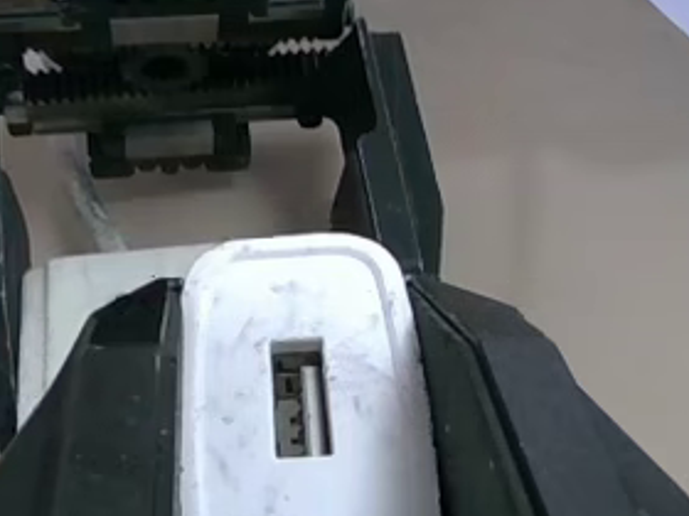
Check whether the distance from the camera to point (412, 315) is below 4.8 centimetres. no
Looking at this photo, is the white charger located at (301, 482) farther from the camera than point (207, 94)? no
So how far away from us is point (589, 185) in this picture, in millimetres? roughly 219 millimetres
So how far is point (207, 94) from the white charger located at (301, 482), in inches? roughly 4.6 inches
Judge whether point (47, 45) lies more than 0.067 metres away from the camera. yes
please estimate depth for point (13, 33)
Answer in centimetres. roughly 16.1 centimetres
